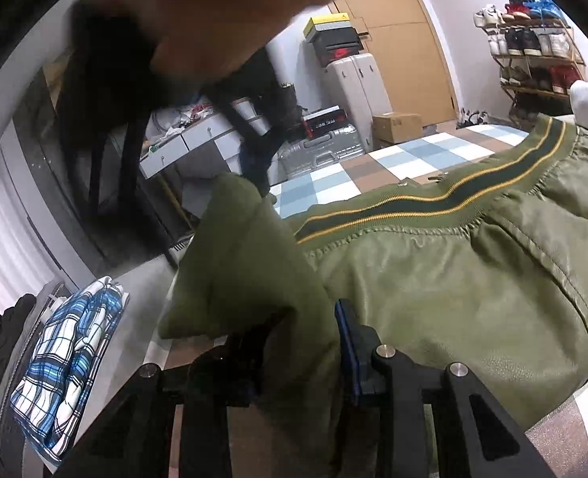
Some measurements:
### I'm checking: the olive green satin bomber jacket at pixel <443, 276> further than 0.07 m from the camera?
Yes

### Work out how far the spot at <175, 187> is from the camera's viewpoint. Report lengths in metres. Round it. Digits only.
1.7

### What is the distance between the camera and the spot at <296, 161> in metres? Round it. Digits only.
1.3

